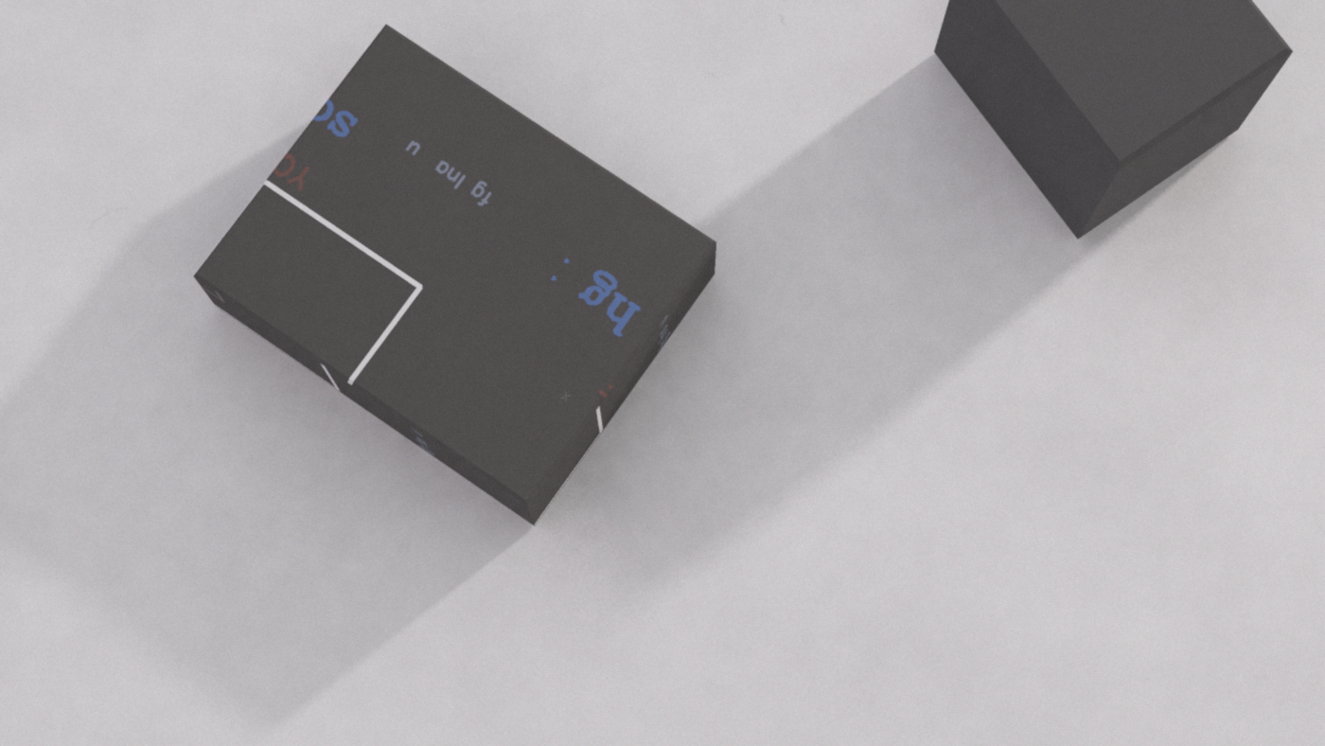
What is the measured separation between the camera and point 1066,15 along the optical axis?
48.0cm

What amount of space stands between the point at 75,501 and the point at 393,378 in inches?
3.17

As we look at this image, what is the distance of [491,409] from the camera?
48.6 centimetres

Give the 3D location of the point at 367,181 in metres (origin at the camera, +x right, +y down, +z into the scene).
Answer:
(-0.064, -0.041, 0.498)

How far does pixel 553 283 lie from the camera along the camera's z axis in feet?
1.615

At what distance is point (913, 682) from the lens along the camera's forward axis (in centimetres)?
49.9

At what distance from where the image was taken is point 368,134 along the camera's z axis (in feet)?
1.641

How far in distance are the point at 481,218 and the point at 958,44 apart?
0.113 metres

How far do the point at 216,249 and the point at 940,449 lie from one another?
0.538 ft

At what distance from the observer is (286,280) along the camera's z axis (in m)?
0.493

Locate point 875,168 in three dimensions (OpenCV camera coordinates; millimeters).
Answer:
(49, -47, 526)

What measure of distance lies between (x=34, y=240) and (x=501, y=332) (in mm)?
115

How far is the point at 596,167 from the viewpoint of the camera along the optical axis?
1.635 ft

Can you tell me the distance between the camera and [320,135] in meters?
0.500

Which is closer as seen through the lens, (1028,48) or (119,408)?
(1028,48)

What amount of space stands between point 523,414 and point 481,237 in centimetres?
4.0

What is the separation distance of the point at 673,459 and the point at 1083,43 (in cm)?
12.6

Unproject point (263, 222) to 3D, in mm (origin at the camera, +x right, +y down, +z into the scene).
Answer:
(-86, -32, 496)

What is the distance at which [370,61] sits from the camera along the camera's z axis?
50.4cm
